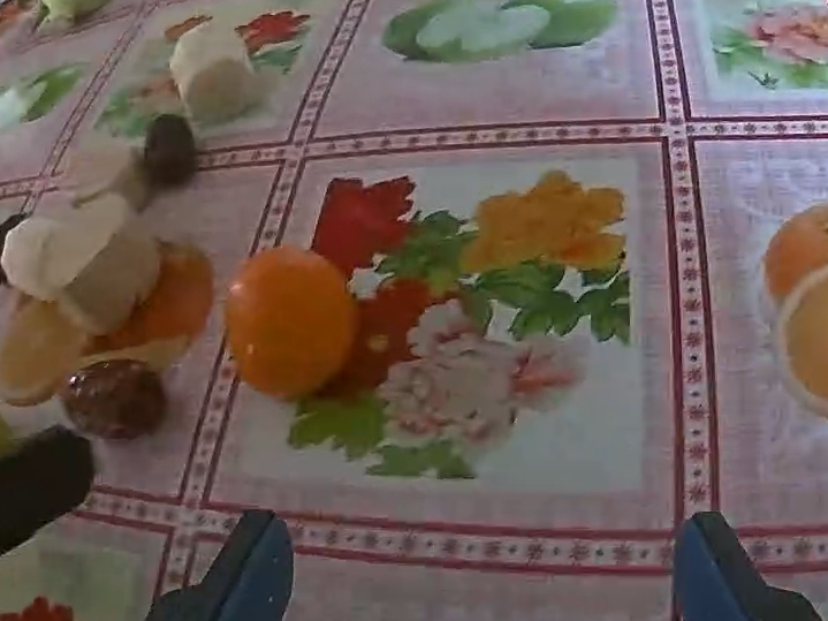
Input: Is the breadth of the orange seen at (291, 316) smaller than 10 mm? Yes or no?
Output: No.
